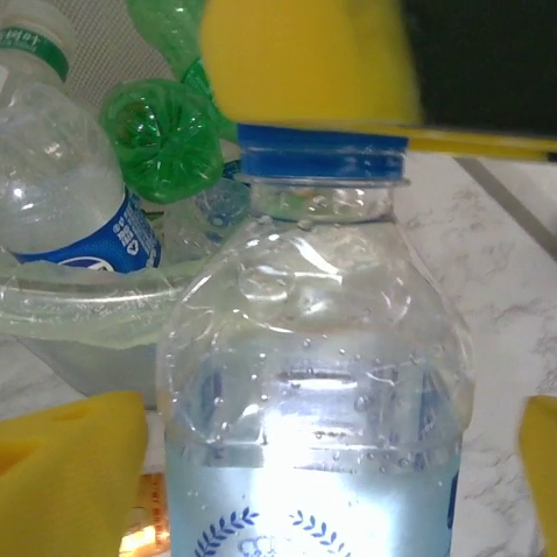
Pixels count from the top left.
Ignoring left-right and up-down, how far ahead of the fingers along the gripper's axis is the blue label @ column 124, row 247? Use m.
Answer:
To be level with the blue label @ column 124, row 247, the gripper must still advance 0.114 metres.
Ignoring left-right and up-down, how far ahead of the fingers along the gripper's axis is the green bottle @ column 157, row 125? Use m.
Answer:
To be level with the green bottle @ column 157, row 125, the gripper must still advance 0.154 metres.
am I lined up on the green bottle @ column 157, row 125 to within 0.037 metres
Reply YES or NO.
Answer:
NO.
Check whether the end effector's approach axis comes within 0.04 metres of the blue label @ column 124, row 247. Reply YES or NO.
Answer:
NO.
